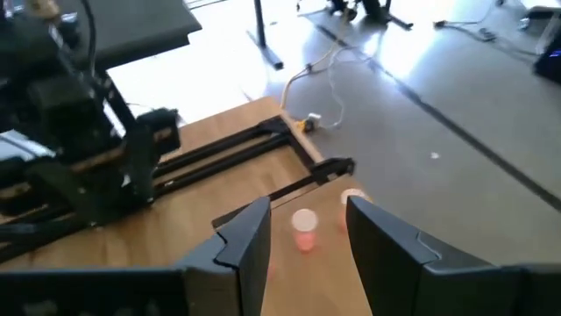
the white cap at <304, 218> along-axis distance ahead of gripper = 164 mm
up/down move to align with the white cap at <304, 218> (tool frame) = 110 mm down
